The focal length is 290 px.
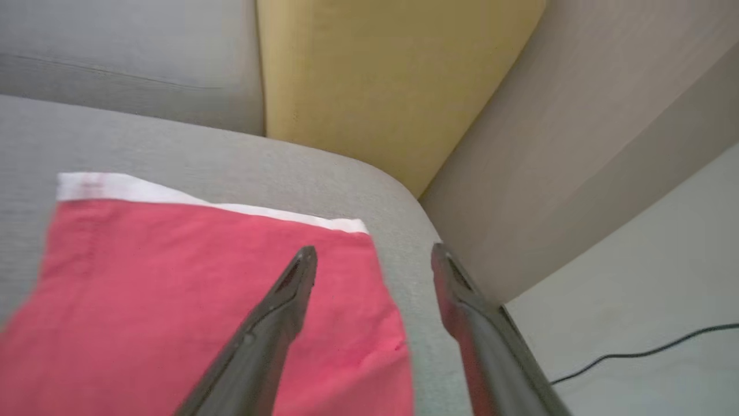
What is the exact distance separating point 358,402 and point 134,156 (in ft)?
0.781

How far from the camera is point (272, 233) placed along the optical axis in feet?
0.696

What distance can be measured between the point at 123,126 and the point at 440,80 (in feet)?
1.135

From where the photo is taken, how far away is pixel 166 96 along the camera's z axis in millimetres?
347

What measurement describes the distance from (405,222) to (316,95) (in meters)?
0.199

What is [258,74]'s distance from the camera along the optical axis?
1.513 feet

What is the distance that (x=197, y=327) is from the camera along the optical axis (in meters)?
0.151

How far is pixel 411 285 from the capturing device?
0.794 feet

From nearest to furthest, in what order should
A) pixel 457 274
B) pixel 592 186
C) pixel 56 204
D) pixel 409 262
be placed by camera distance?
pixel 457 274 < pixel 56 204 < pixel 409 262 < pixel 592 186

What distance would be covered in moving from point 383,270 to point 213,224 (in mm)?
132

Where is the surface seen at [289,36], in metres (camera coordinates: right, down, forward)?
(-0.099, -0.239, 0.345)

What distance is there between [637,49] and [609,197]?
6.96 inches

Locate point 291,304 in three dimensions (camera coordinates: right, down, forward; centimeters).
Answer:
(-2.2, 2.1, 8.1)

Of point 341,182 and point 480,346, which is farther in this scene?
point 341,182

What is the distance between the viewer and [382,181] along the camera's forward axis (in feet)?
1.163

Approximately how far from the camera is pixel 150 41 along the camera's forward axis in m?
0.361

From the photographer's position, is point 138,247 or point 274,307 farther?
point 138,247

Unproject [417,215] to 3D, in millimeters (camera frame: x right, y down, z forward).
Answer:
(57, -19, 343)

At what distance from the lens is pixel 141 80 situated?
33.0 cm

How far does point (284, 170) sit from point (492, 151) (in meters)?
0.338

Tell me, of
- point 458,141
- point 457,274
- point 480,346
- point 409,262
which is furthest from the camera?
point 458,141

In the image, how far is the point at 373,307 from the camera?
0.199 meters

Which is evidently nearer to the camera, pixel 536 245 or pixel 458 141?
pixel 536 245
